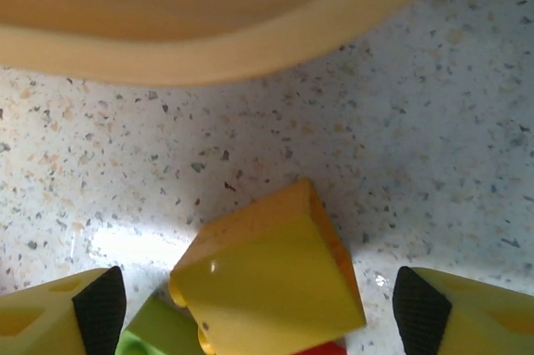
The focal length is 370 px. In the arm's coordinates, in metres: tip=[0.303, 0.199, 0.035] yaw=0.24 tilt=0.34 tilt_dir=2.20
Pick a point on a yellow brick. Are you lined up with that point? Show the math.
Yellow brick: at (271, 282)
Spot straight below the gripper: (258, 286)
Gap right in the picture ≈ 0.004 m
Gap up in the picture ≈ 0.004 m
Picture right, in the arm's axes = (cos(yaw), sin(yaw)) = (cos(0.24), sin(0.24)) = (0.971, 0.238)
Picture up, in the arm's axes = (-sin(yaw), cos(yaw)) = (-0.238, 0.971)
Move = gap right × picture right + gap up × picture up = 0.004 × (0.971, 0.238) + 0.004 × (-0.238, 0.971) = (0.003, 0.005) m
Target = tip + move = (0.303, 0.199) + (0.003, 0.005) = (0.306, 0.204) m
Distance to move = √(0.003² + 0.005²) = 0.006 m
Lined up (within 0.02 m)? 0.006 < 0.02, so yes
